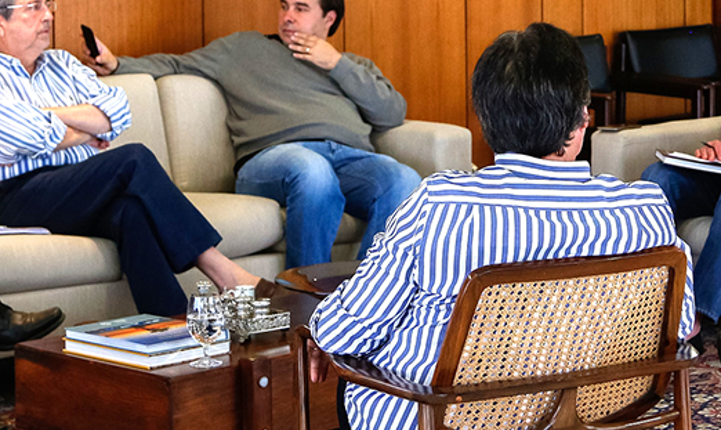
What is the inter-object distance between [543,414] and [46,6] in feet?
10.5

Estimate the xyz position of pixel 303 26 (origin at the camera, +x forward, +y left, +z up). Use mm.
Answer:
(6297, 198, 651)

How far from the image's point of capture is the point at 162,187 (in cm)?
534

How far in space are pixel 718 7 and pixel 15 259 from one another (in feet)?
14.4

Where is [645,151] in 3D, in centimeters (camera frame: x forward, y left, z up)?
(627, -98, 22)

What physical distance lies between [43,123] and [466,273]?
2.88m

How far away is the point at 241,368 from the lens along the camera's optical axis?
13.5 feet

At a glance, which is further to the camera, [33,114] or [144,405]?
[33,114]

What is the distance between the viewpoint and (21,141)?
5463mm

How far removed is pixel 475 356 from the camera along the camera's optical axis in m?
2.80

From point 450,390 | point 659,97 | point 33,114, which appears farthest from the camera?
point 659,97

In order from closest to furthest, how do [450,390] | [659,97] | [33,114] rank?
1. [450,390]
2. [33,114]
3. [659,97]

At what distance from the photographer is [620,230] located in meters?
2.93

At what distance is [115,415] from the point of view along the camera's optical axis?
4146 millimetres

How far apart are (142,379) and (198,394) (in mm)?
132

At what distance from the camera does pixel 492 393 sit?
9.15ft

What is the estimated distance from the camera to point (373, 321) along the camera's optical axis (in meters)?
2.98

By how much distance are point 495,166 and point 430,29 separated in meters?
4.53

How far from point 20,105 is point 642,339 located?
2.97m

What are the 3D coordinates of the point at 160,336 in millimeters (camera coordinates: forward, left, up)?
(4206, 460, -280)

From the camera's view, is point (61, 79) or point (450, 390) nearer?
point (450, 390)

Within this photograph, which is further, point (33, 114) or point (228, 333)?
point (33, 114)

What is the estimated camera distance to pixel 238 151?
20.4 ft
